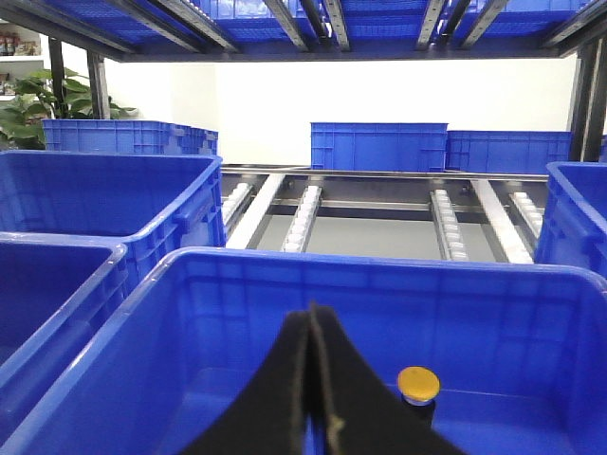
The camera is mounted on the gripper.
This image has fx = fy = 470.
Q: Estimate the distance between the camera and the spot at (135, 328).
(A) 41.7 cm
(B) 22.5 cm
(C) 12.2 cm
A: A
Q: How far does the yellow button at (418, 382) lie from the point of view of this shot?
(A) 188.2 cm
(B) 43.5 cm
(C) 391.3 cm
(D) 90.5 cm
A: B
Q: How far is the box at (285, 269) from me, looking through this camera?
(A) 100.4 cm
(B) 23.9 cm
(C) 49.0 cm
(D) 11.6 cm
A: C
